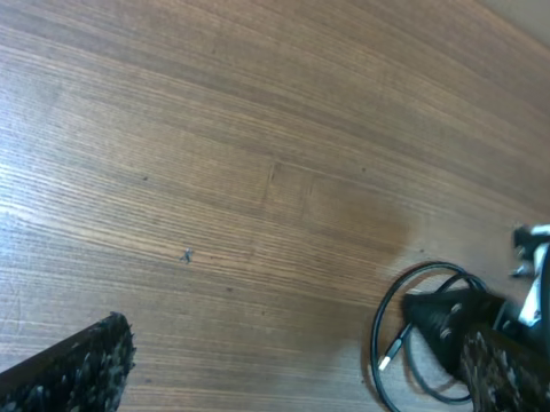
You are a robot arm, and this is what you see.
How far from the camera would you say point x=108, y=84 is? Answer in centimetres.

28.2 cm

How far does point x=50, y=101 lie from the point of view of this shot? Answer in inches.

10.5 in

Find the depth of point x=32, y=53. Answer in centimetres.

26.9 cm

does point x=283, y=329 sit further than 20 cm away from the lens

Yep

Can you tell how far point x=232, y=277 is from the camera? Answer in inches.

11.4 in

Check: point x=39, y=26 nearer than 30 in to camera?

Yep

